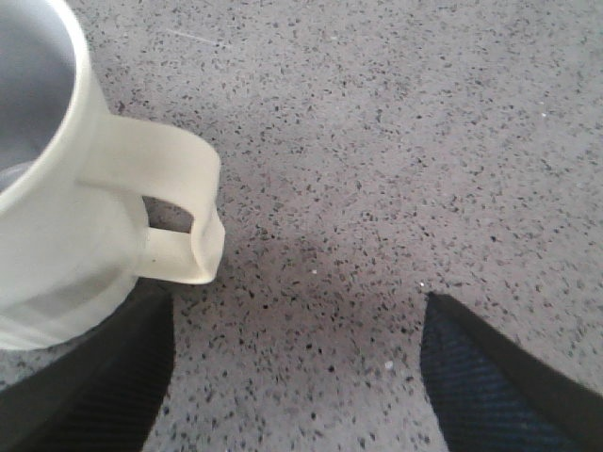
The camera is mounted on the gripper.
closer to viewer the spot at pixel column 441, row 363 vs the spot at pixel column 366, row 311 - the spot at pixel column 441, row 363
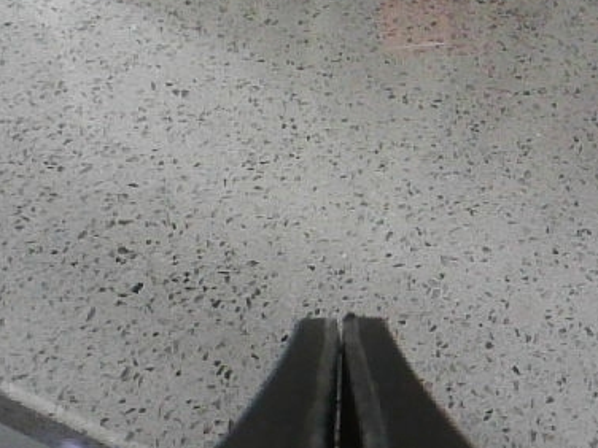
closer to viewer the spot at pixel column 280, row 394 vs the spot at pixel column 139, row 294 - the spot at pixel column 280, row 394
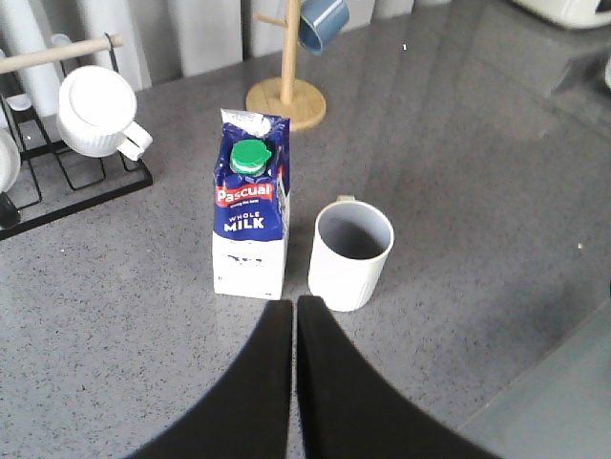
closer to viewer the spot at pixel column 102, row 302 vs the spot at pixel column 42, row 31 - the spot at pixel column 102, row 302
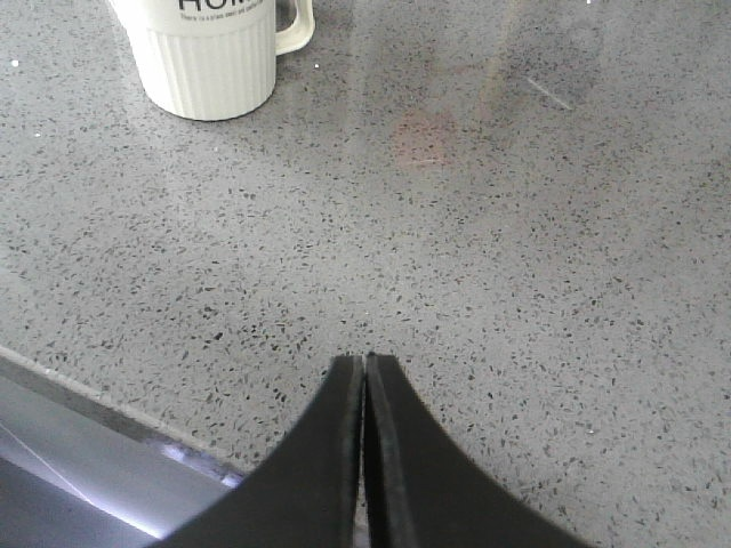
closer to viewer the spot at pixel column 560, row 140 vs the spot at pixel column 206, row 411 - the spot at pixel column 206, row 411
